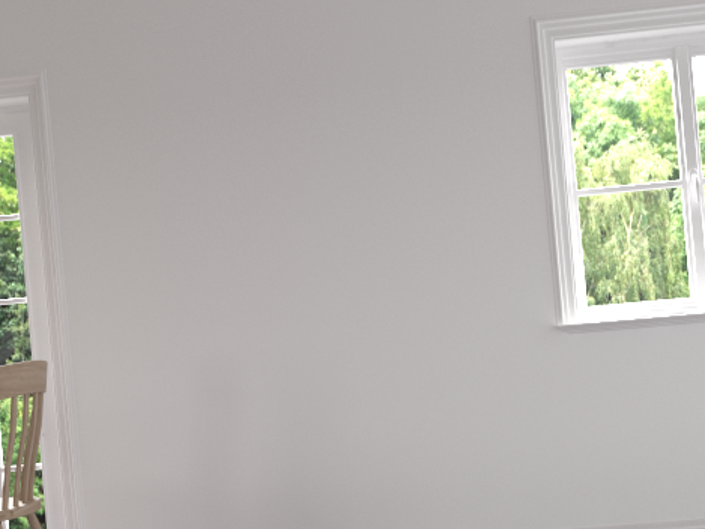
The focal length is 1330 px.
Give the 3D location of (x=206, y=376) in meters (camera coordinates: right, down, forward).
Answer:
(-0.60, 0.46, 5.42)

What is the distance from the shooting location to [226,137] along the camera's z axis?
547 centimetres

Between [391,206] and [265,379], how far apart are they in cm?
87

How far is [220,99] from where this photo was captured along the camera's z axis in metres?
5.48

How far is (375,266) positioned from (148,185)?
3.25 feet

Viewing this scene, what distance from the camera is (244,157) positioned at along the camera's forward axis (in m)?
5.46

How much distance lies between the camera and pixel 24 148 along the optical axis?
5699mm

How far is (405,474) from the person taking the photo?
5.37 m

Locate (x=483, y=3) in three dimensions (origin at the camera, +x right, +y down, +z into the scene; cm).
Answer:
(52, -104, 545)

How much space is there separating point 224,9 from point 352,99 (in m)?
0.64

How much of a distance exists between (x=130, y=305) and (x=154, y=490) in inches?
30.2

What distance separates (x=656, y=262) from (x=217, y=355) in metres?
1.85

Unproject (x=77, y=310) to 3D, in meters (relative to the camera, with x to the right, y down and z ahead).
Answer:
(-1.14, 0.19, 5.46)

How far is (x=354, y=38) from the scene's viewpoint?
5.46 metres

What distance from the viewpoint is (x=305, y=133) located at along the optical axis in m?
5.45

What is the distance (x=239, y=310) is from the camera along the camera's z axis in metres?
5.43

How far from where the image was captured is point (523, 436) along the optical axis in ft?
17.6

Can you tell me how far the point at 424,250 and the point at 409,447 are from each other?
2.62ft
